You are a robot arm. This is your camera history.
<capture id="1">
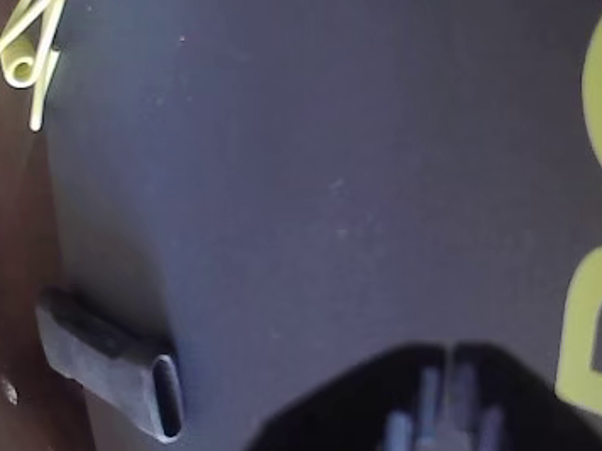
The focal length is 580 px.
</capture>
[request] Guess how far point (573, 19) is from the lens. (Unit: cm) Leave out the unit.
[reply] 10.5
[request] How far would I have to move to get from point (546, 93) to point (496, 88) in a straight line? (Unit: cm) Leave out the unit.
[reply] 1.0
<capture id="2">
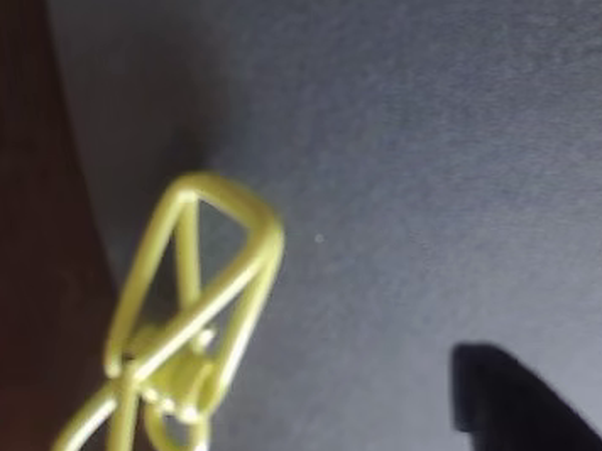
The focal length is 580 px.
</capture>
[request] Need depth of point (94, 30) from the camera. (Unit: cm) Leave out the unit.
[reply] 11.9
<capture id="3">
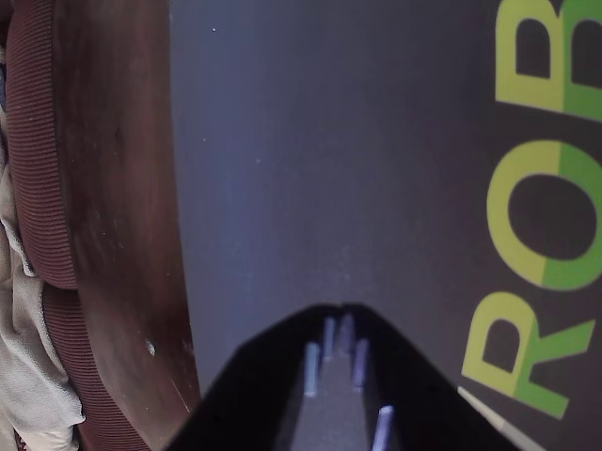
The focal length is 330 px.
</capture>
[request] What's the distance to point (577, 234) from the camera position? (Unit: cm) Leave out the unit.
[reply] 8.5
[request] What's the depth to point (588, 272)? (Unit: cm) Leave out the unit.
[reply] 8.6
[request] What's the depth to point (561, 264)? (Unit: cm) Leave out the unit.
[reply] 8.9
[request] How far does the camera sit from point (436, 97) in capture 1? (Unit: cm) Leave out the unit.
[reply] 12.3
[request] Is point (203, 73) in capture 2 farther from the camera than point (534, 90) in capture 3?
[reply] yes
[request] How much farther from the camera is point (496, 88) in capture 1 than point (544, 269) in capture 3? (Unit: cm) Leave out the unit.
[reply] 2.2
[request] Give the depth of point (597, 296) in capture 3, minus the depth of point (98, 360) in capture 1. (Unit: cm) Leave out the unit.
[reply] -13.5
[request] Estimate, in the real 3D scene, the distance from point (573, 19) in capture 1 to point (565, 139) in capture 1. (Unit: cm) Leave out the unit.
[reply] 2.1
